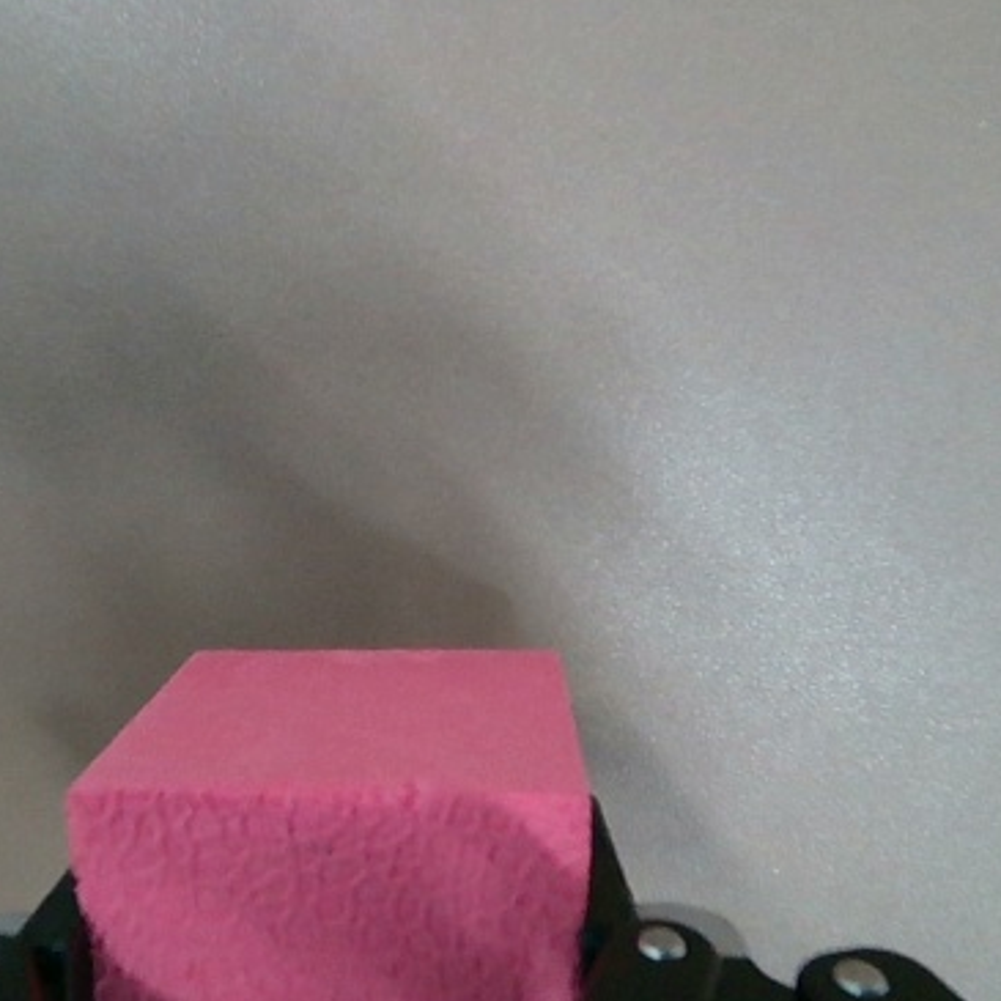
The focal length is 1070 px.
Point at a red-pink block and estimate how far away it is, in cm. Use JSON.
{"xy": [330, 848], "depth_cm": 11.5}
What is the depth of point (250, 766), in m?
0.120
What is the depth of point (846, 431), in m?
0.197
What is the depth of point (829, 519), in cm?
19.8
